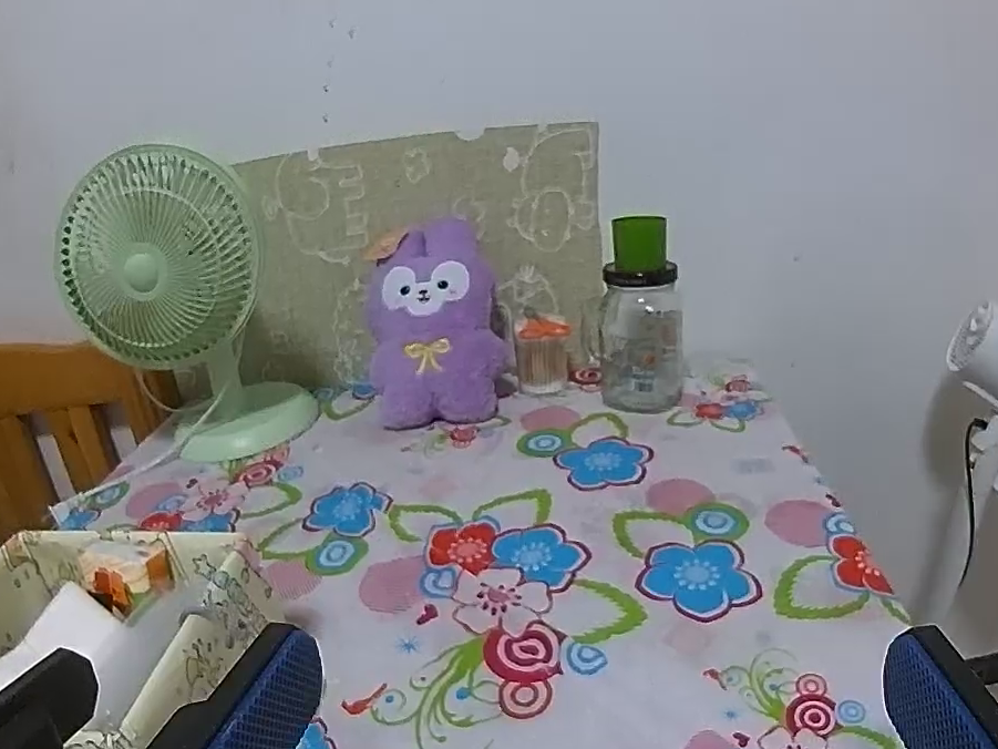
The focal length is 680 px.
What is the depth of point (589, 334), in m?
0.79
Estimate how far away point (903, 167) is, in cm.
71.5
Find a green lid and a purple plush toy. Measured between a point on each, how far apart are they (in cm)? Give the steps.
Green lid: pixel (639, 239), depth ~ 61.2 cm
Purple plush toy: pixel (430, 299), depth ~ 65.5 cm
Offset in the image plane ~ 21.0 cm
Depth offset = 65.5 - 61.2 = 4.3 cm
Total distance = sqrt(offset in the image plane**2 + depth offset**2) = sqrt(21.0**2 + 4.3**2) = 21.4 cm
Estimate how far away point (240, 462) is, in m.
0.62
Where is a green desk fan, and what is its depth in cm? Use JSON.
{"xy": [160, 239], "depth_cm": 48.7}
